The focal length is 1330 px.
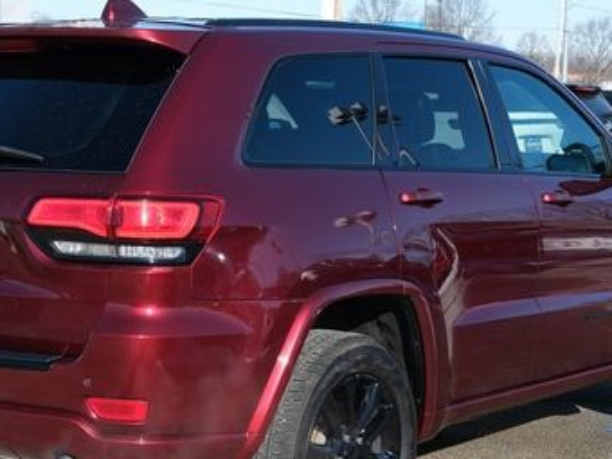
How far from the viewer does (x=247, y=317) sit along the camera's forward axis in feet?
13.4

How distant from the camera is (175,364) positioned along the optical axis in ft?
13.0

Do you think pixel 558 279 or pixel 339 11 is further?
pixel 339 11

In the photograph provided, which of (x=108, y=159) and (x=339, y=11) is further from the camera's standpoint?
(x=339, y=11)

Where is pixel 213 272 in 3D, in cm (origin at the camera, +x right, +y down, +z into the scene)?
(-28, 13, 402)

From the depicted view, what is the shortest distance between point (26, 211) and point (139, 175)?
383 mm

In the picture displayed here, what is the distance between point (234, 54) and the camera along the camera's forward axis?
444cm

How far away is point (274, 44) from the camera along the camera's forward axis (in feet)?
15.1

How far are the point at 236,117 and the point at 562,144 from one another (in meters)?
2.11

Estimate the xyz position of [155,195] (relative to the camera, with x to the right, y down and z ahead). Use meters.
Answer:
(-0.45, -0.10, 3.97)

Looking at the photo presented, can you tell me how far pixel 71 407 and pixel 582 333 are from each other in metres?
2.60

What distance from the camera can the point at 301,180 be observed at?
14.4 ft

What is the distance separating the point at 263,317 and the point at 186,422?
0.41 metres

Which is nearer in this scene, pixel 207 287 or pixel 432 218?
pixel 207 287

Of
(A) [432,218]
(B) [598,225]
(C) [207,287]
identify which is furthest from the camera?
(B) [598,225]

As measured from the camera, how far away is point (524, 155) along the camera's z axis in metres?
5.58

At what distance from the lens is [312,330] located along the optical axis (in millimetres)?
4537

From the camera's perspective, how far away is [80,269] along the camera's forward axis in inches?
157

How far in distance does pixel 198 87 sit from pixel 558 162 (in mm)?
2125

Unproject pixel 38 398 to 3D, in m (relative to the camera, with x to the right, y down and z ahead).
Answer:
(-0.82, 0.52, 4.05)

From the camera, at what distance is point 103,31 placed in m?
4.34

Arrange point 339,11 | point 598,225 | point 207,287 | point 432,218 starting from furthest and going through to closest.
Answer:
point 339,11
point 598,225
point 432,218
point 207,287

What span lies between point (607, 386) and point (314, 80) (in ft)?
12.3
